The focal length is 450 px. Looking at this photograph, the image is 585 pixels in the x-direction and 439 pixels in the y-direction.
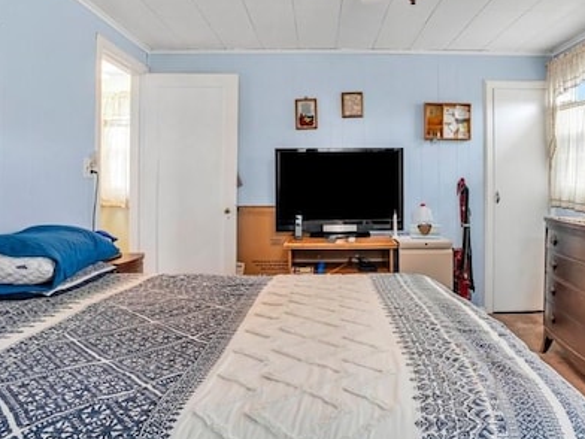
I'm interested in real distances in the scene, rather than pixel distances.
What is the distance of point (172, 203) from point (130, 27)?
54.4 inches

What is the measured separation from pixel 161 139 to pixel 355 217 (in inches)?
68.6

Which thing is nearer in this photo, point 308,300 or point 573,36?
point 308,300

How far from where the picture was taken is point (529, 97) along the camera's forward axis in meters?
3.72

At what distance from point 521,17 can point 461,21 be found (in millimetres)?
398

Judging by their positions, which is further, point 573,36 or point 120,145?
point 120,145

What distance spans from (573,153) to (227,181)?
2.78 meters

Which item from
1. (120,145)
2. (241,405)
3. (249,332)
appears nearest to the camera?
(241,405)

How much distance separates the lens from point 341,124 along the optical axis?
12.6 feet

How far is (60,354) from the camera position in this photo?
1.14 metres

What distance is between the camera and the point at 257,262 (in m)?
3.94

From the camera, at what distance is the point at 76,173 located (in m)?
2.94

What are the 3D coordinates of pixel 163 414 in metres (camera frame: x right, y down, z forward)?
(-0.23, 0.35, 0.85)

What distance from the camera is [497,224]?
3783mm

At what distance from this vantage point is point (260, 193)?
3928mm

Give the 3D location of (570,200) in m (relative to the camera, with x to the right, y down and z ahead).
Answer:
(2.21, -0.15, 3.38)

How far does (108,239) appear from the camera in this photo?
242cm

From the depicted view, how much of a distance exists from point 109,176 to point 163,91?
45.7 inches

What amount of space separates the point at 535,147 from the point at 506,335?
3.08m

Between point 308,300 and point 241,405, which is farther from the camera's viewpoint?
point 308,300

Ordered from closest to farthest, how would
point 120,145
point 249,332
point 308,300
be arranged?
point 249,332
point 308,300
point 120,145

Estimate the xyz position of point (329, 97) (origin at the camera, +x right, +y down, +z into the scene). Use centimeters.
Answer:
(33, -106, 384)

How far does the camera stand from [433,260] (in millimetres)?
3341
